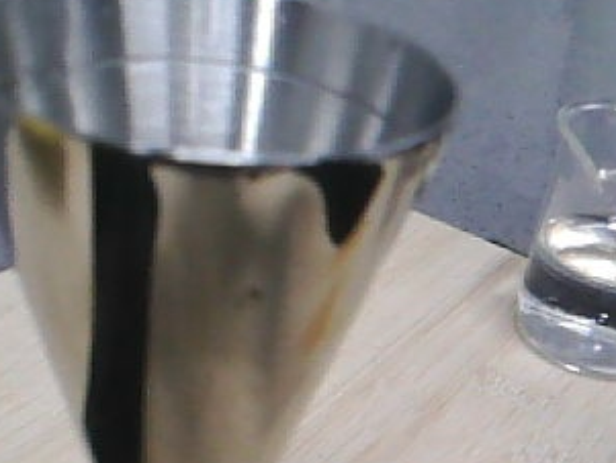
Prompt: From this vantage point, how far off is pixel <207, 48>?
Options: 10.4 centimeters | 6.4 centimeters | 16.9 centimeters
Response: 10.4 centimeters

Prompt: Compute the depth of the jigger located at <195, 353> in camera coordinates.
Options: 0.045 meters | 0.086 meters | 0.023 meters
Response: 0.086 meters

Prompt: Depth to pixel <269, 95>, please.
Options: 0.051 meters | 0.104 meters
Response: 0.104 meters

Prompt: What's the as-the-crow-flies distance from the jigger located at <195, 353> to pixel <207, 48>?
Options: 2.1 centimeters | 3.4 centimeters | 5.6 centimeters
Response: 3.4 centimeters

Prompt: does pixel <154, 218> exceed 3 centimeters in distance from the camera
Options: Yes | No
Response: Yes

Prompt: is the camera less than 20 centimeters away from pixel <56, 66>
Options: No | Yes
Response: Yes

